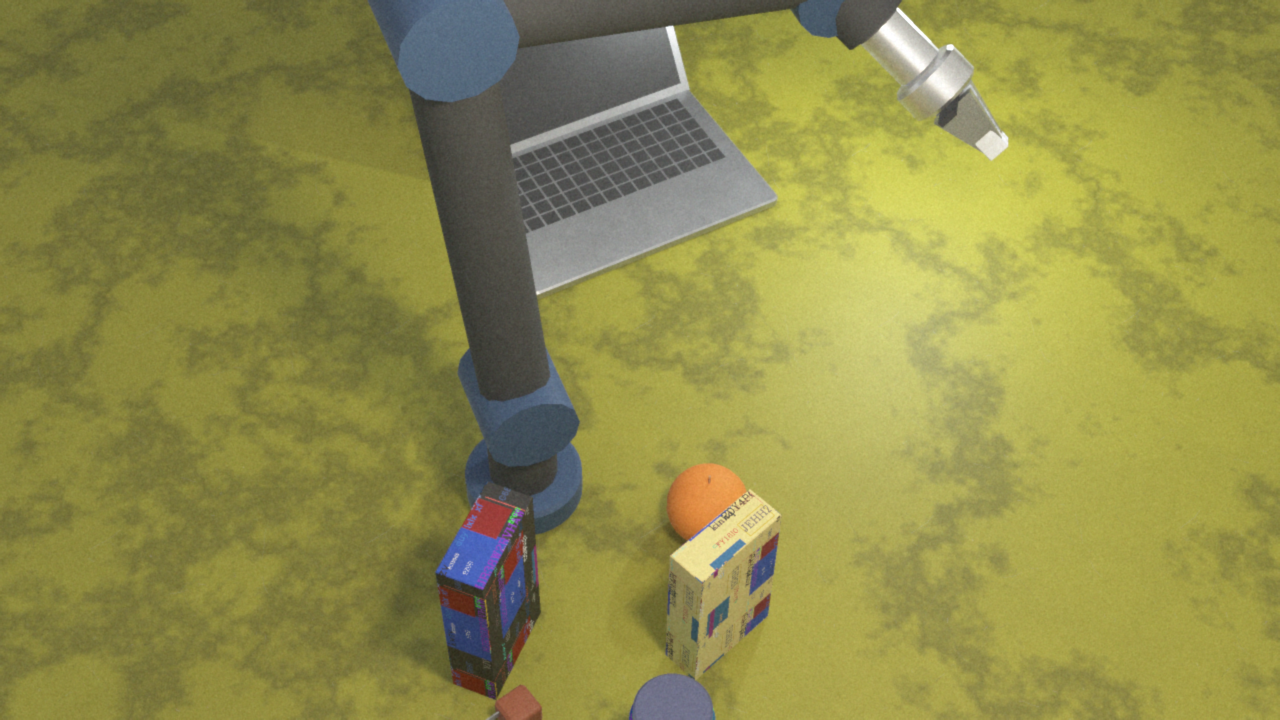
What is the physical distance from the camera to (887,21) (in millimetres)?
1428

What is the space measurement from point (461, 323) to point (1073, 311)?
64.5cm

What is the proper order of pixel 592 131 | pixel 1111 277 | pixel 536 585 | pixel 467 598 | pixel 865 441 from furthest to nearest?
pixel 592 131 > pixel 1111 277 > pixel 865 441 > pixel 536 585 > pixel 467 598

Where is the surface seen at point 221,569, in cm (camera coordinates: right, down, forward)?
(-38.8, 19.4, 153.3)

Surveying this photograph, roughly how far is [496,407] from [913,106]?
45.0 cm

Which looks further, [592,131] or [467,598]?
[592,131]

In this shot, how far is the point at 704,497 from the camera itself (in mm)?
1506

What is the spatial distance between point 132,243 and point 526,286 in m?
0.652

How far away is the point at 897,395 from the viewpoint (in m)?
1.671

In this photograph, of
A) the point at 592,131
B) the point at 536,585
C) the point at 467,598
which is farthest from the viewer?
the point at 592,131

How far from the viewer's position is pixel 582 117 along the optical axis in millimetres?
1895

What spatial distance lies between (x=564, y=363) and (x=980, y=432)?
42.4cm

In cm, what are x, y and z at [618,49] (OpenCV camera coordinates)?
(-2.5, -35.6, 189.5)

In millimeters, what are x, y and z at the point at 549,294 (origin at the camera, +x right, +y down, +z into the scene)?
(-96, -69, 1748)

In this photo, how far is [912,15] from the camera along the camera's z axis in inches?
80.71

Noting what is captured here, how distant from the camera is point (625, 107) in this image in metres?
1.914

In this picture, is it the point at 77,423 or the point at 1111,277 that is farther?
the point at 1111,277

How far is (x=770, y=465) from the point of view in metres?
1.614

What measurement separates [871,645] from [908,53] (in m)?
0.527

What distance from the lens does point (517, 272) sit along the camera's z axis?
1313 mm

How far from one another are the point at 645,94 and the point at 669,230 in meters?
0.210

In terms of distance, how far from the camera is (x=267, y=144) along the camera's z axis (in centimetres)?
189.3

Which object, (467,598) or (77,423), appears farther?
(77,423)
